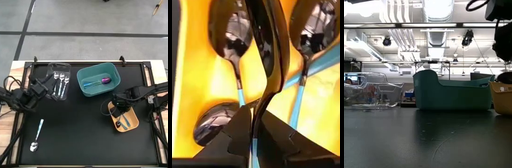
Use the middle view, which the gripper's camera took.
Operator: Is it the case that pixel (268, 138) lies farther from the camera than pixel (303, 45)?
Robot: no
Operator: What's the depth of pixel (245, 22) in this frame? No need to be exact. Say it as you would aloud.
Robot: fourteen centimetres
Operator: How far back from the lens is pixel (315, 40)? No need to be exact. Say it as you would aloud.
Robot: fourteen centimetres
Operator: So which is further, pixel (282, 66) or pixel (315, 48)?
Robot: pixel (315, 48)
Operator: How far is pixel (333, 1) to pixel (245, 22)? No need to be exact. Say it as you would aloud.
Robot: six centimetres
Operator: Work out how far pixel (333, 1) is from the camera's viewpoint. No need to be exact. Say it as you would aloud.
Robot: thirteen centimetres
